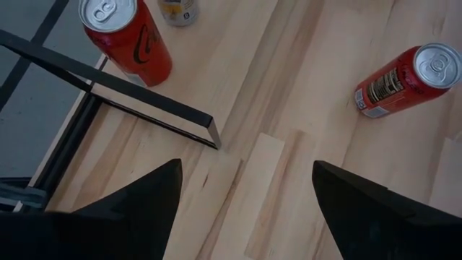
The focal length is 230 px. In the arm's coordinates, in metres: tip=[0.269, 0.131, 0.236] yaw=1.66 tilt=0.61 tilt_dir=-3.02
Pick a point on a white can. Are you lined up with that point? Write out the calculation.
White can: at (177, 18)
Spot straight below the gripper: (244, 188)
Offset right in the picture ≈ -0.093 m
Offset up in the picture ≈ 0.229 m
Picture right, in the arm's axes = (cos(yaw), sin(yaw)) = (cos(1.66), sin(1.66)) = (-0.089, 0.996)
Picture up, in the arm's axes = (-sin(yaw), cos(yaw)) = (-0.996, -0.089)
Move = offset right * picture right + offset up * picture up = -0.093 * (-0.089, 0.996) + 0.229 * (-0.996, -0.089) = (-0.220, -0.113) m
Goal = tip + move = (0.269, 0.131) + (-0.220, -0.113) = (0.049, 0.018) m
Distance to move = sqrt((-0.220)^2 + (-0.113)^2) = 0.247 m
Lined up (within 0.02 m)? 0.247 >= 0.02, so no
